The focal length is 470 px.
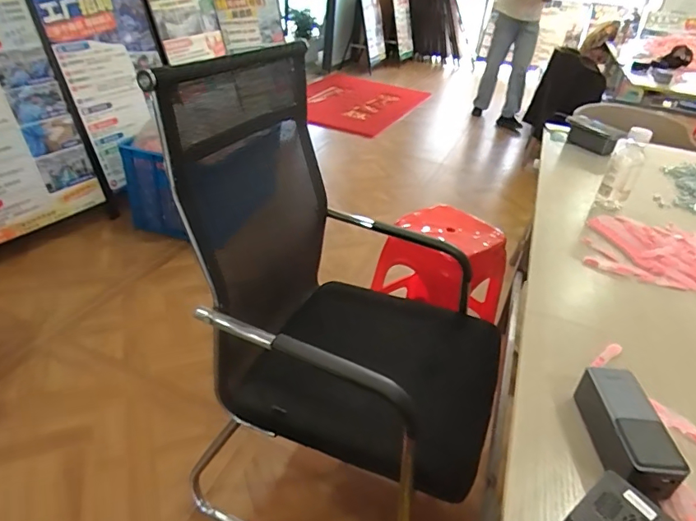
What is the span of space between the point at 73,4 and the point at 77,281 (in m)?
1.271

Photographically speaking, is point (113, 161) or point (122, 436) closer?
point (122, 436)

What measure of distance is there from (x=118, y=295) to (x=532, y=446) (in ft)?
5.247

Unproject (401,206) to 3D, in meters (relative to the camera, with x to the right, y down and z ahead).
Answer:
(0.286, -0.286, 2.483)

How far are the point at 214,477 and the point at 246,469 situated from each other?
0.083 metres

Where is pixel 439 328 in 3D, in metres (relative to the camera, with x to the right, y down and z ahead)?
(0.204, 0.151, 1.042)

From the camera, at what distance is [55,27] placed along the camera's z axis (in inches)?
76.13

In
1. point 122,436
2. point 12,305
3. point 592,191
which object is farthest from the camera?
point 12,305

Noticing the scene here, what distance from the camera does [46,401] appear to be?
1382mm

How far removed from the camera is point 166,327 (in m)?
1.619

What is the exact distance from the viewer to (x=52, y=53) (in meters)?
1.933

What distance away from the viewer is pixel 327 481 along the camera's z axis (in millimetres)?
1223

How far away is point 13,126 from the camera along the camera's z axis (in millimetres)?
1798

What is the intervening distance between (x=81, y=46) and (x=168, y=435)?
1.742 meters

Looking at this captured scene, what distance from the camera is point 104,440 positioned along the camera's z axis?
4.183ft

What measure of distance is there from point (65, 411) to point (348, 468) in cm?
83.2

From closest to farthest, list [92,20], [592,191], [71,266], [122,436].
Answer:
[592,191]
[122,436]
[71,266]
[92,20]

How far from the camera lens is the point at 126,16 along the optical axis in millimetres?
2204

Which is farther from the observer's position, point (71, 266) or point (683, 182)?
point (71, 266)

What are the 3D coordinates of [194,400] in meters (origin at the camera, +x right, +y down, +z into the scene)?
(-0.439, 0.401, 1.339)

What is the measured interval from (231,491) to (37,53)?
185.7 centimetres

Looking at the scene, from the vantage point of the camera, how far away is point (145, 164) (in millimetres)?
1933

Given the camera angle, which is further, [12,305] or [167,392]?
[12,305]
